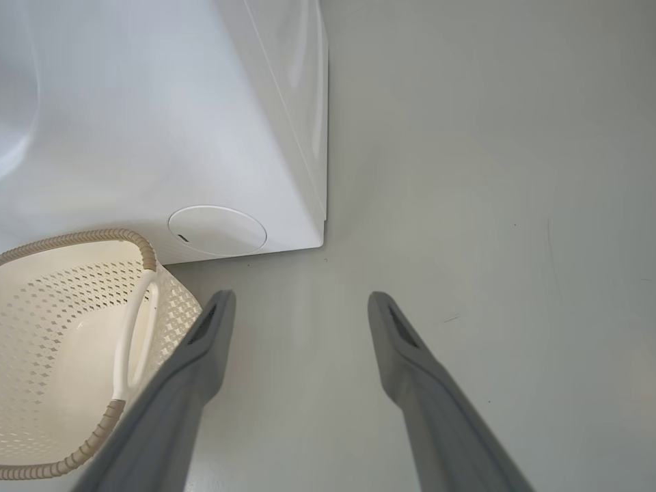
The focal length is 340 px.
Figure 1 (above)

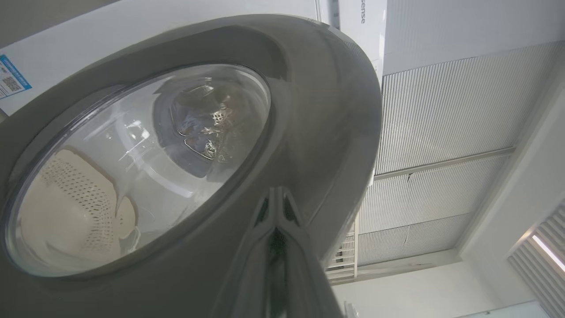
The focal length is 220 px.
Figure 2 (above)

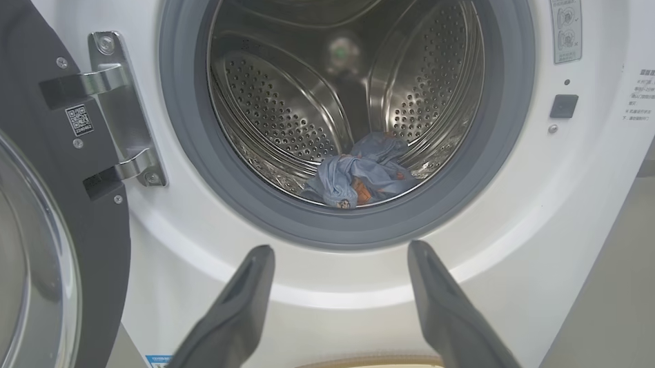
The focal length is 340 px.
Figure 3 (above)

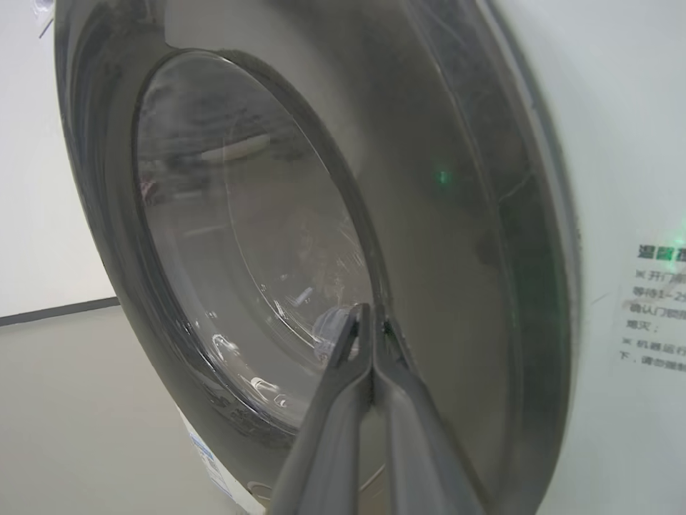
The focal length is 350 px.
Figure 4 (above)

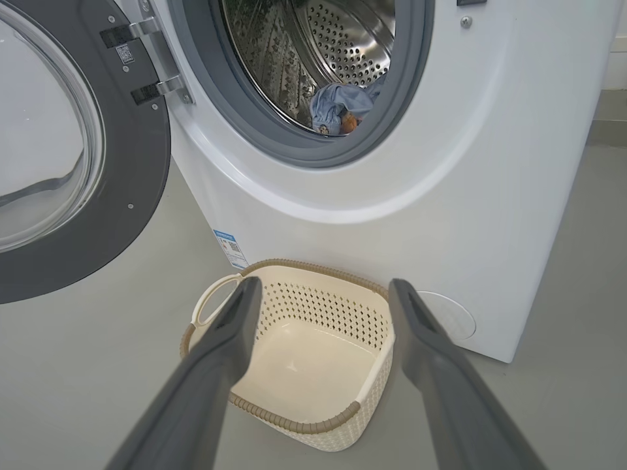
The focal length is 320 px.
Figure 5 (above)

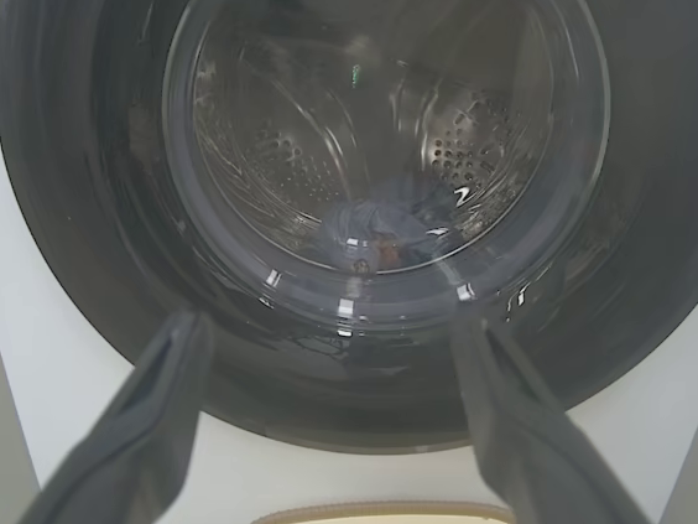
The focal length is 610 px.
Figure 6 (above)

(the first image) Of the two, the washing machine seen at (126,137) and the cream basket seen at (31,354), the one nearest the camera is the washing machine.
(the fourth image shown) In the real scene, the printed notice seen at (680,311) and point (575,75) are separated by 7.4 cm, point to point.
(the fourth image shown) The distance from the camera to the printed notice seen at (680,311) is 9.4 cm.
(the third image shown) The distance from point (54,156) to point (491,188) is 36.3 cm.
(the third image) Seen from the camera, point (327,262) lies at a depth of 38.2 cm.
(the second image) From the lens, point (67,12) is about 34.7 cm away.
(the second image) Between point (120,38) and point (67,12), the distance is 11.9 cm.
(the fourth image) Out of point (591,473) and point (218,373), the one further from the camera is point (218,373).
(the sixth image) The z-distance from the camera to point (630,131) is 36.8 cm.
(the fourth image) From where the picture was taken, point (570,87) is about 9.3 cm away.
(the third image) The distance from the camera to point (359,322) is 40.1 cm.
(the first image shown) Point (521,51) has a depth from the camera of 49.6 cm.
